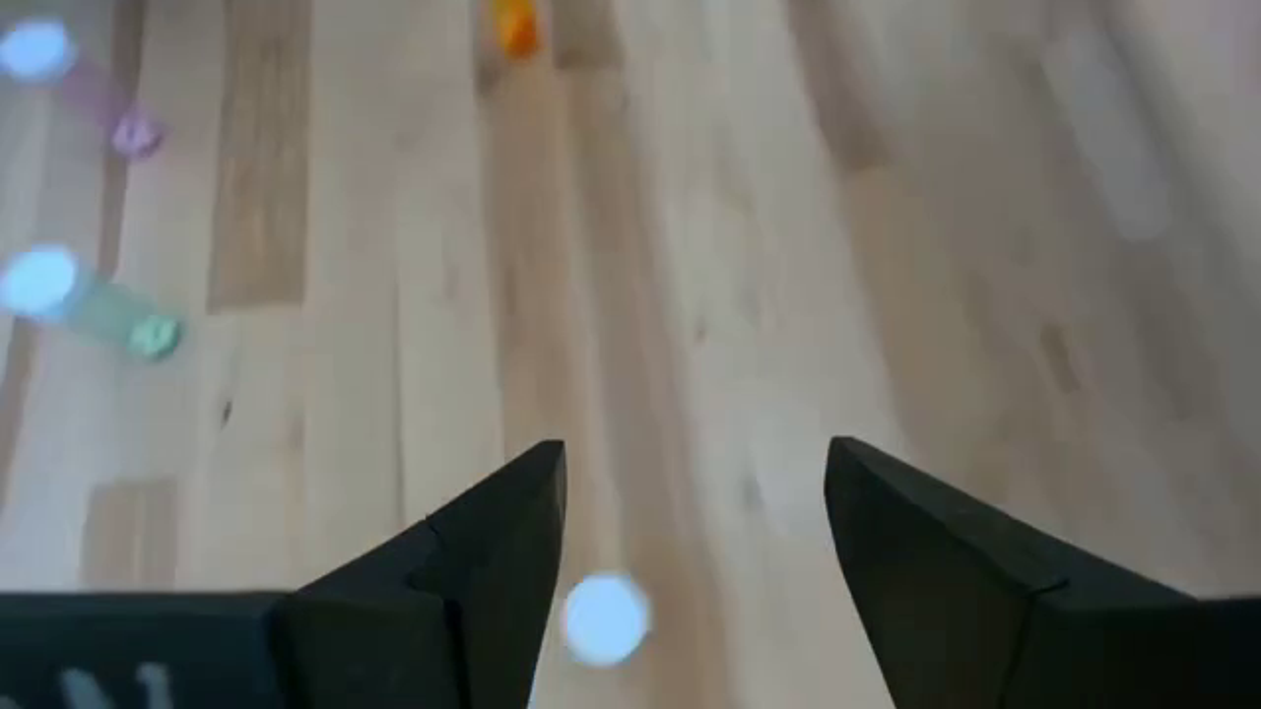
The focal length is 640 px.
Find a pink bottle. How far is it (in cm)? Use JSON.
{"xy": [42, 60], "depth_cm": 28.1}
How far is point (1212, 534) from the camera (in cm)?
26.0
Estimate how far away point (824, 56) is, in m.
0.358
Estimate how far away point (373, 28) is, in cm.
36.9
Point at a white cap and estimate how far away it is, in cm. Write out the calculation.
Pixel: (605, 603)
Endpoints: (606, 574), (606, 666)
Span in the image = 666 − 574 = 92 px
True span ≈ 2.6 cm
Distance = focal length × true span ÷ span in the image = 640 × 2.6 ÷ 92 = 18.1 cm
